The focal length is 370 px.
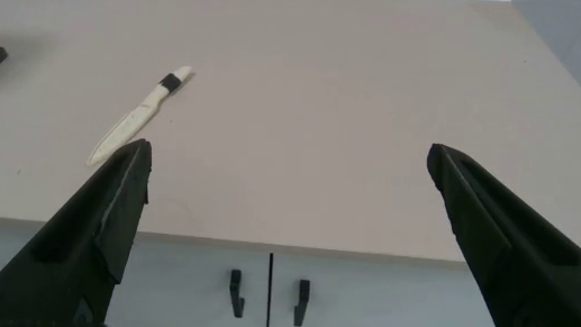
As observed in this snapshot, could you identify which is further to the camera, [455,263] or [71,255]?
[455,263]

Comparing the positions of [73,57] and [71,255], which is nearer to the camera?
[71,255]

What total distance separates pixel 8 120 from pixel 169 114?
0.664ft

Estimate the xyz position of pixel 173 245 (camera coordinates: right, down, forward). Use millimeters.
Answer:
(-126, 88, 390)

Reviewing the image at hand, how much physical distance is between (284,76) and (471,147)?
10.40 inches

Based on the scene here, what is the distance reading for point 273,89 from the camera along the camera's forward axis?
521mm

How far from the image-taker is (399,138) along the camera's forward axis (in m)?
0.469

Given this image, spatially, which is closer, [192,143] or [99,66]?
[192,143]

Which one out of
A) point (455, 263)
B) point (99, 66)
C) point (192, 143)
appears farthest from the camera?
point (99, 66)

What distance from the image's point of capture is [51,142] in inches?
16.65

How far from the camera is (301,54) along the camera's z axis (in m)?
0.587

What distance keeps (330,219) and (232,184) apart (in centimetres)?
11.3

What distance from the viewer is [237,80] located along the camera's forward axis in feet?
1.739

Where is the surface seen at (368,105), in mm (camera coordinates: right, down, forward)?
(105, -80, 511)

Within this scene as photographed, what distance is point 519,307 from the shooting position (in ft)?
0.275

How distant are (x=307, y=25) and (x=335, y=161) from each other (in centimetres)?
32.4

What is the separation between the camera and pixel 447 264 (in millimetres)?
365

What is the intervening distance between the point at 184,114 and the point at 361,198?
247 mm

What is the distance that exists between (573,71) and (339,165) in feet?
2.413

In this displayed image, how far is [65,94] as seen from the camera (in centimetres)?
48.3

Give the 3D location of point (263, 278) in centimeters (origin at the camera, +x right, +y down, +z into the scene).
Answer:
(-3.3, 14.0, 45.0)

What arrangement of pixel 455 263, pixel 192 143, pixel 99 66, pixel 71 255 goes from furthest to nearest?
1. pixel 99 66
2. pixel 192 143
3. pixel 455 263
4. pixel 71 255

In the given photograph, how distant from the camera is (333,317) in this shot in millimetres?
530
